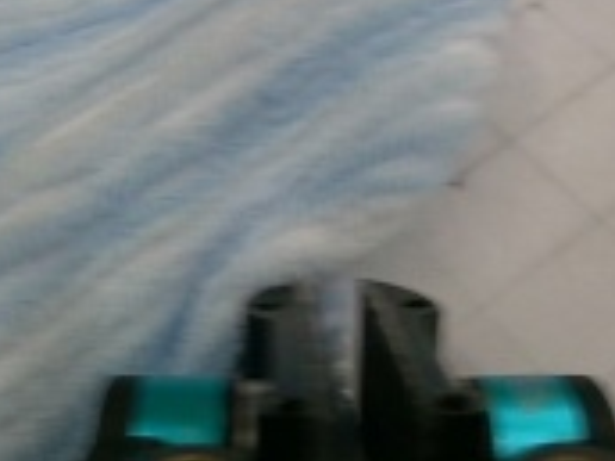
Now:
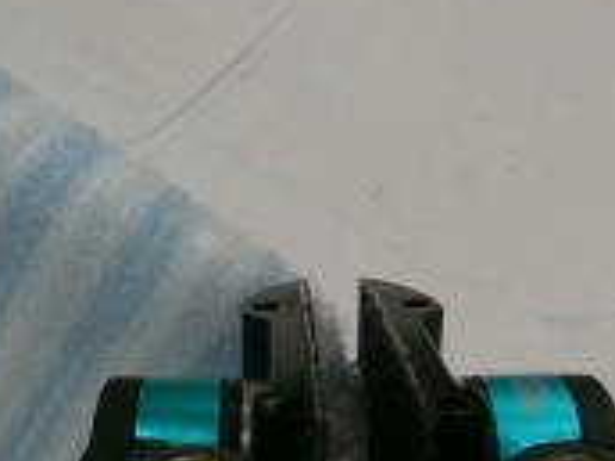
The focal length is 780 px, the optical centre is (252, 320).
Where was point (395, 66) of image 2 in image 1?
out of view
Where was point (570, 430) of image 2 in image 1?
on the gripper
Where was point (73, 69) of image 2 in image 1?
out of view
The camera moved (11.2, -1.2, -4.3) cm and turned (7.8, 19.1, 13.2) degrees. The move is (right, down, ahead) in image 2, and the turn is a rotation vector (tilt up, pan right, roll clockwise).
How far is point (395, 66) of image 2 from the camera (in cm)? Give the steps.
Match in image 1: out of view, so can't triangulate
Estimated depth: about 23.4 cm
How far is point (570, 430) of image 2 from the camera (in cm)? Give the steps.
Match in image 1: it moves with the camera, so can't triangulate
Estimated depth: about 7.7 cm
